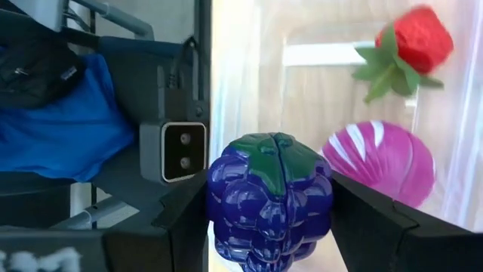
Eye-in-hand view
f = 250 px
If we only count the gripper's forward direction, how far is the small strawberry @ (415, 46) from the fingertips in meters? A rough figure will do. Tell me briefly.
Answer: About 0.02 m, forward only.
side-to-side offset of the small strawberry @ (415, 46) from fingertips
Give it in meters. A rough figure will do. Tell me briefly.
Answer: 0.07 m right to line up with the small strawberry @ (415, 46).
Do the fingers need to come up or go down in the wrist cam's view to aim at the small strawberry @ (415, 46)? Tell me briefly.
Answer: Up, in the image.
